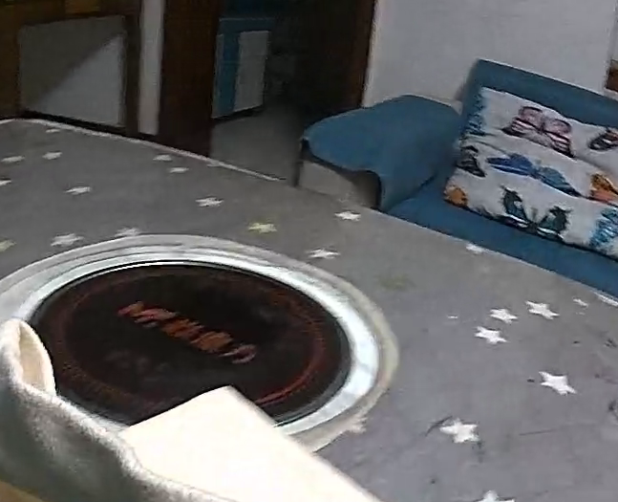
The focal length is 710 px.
Out of the spot at (394, 370) and the spot at (309, 151), which is closer in?
A) the spot at (394, 370) B) the spot at (309, 151)
A
Of the spot at (601, 324) and the spot at (584, 435), which has the smaller depth?
A) the spot at (584, 435) B) the spot at (601, 324)
A
Of the spot at (219, 399) and the spot at (434, 277), which sits deeper in the scene?
A) the spot at (219, 399) B) the spot at (434, 277)
B
